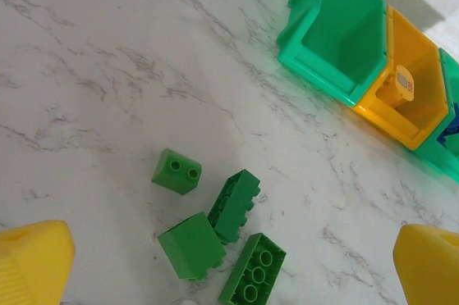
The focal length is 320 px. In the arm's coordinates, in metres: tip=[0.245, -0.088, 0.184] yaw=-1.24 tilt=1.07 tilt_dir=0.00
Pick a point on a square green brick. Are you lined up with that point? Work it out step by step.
Square green brick: pixel (194, 249)
Going straight down, the gripper lands at: (108, 271)
Offset right in the picture ~ 0.052 m
Offset up in the picture ~ 0.016 m
Picture right, in the arm's axes = (cos(yaw), sin(yaw)) = (cos(-1.24), sin(-1.24)) = (0.325, -0.946)
Picture up, in the arm's axes = (-sin(yaw), cos(yaw)) = (0.946, 0.325)
Move = offset right * picture right + offset up * picture up = 0.052 * (0.325, -0.946) + 0.016 * (0.946, 0.325) = (0.032, -0.044) m
New position = tip + move = (0.245, -0.088) + (0.032, -0.044) = (0.277, -0.132) m
Length of the move = sqrt(0.032**2 + (-0.044)**2) = 0.054 m
Lined up (within 0.02 m)? 0.054 >= 0.02, so no
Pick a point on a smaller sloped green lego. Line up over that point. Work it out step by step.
Smaller sloped green lego: pixel (227, 216)
Going straight down, the gripper lands at: (108, 271)
Offset right in the picture ~ 0.079 m
Offset up in the picture ~ 0.044 m
Picture right, in the arm's axes = (cos(yaw), sin(yaw)) = (cos(-1.24), sin(-1.24)) = (0.325, -0.946)
Picture up, in the arm's axes = (-sin(yaw), cos(yaw)) = (0.946, 0.325)
Move = offset right * picture right + offset up * picture up = 0.079 * (0.325, -0.946) + 0.044 * (0.946, 0.325) = (0.067, -0.060) m
New position = tip + move = (0.245, -0.088) + (0.067, -0.060) = (0.312, -0.148) m
Length of the move = sqrt(0.067**2 + (-0.060)**2) = 0.090 m
Lined up to begin with (within 0.02 m)? 0.090 >= 0.02, so no
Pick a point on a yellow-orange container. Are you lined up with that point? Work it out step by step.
Yellow-orange container: pixel (409, 122)
Going straight down, the gripper lands at: (108, 271)
Offset right in the picture ~ 0.347 m
Offset up in the picture ~ 0.202 m
Picture right, in the arm's axes = (cos(yaw), sin(yaw)) = (cos(-1.24), sin(-1.24)) = (0.325, -0.946)
Picture up, in the arm's axes = (-sin(yaw), cos(yaw)) = (0.946, 0.325)
Move = offset right * picture right + offset up * picture up = 0.347 * (0.325, -0.946) + 0.202 * (0.946, 0.325) = (0.304, -0.263) m
New position = tip + move = (0.245, -0.088) + (0.304, -0.263) = (0.549, -0.351) m
Length of the move = sqrt(0.304**2 + (-0.263)**2) = 0.402 m
Lined up (within 0.02 m)? 0.402 >= 0.02, so no
